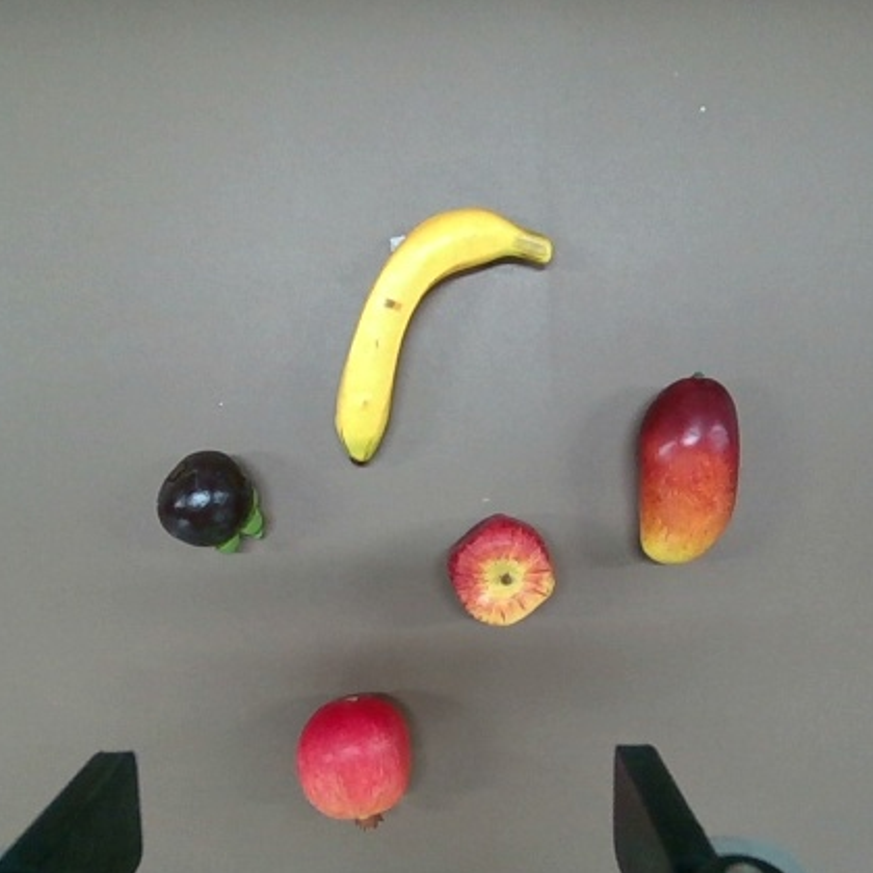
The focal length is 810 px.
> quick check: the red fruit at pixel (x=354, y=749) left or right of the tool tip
Left.
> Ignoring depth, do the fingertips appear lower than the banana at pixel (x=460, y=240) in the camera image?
Yes.
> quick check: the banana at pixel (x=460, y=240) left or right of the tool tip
Right.
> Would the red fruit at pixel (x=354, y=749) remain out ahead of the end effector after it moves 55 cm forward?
No.
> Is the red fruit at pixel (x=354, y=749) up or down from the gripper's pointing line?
Down.
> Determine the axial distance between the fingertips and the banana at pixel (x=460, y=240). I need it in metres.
About 0.357 m.
